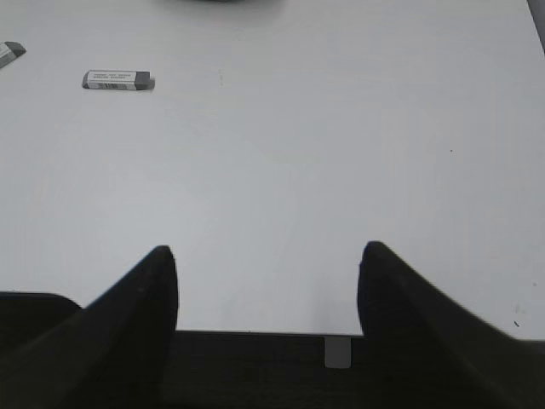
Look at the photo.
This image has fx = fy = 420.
For the fingers to point straight at the eraser near column 95, row 80, how much horizontal and vertical travel is needed?

6.1 inches left, 0.1 inches up

How far into the scene is the eraser near column 95, row 80, counting from the camera?

15.3 inches

